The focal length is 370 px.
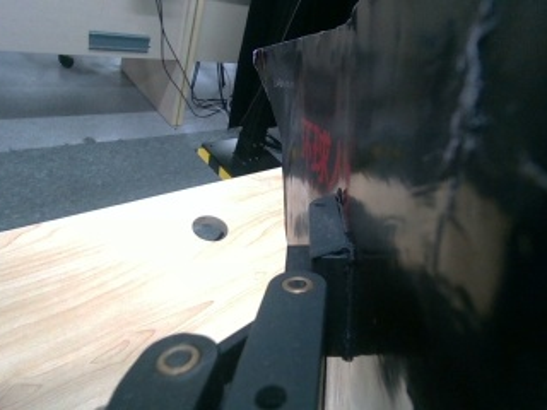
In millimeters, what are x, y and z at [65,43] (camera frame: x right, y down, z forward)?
(-714, -560, 1353)

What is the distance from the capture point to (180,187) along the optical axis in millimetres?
1508

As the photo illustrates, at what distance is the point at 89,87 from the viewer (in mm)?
1868

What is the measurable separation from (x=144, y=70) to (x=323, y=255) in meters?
2.03

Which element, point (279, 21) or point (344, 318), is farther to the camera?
point (279, 21)

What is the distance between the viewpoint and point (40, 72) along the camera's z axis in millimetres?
1848

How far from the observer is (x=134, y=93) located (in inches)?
77.00

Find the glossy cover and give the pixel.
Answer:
[462,212]

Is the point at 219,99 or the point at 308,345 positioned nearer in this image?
the point at 308,345

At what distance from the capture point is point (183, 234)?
0.51 m

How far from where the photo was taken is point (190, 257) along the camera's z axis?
1.578 ft

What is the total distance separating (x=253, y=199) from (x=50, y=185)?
1.02m

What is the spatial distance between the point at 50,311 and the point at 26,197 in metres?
1.05

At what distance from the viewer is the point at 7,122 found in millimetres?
1513

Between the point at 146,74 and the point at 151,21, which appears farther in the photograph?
the point at 146,74

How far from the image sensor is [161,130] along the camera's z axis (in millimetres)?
1766

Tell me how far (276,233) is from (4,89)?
65.32 inches

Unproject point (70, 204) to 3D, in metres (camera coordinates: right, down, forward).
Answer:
(-0.660, -0.003, 1.283)
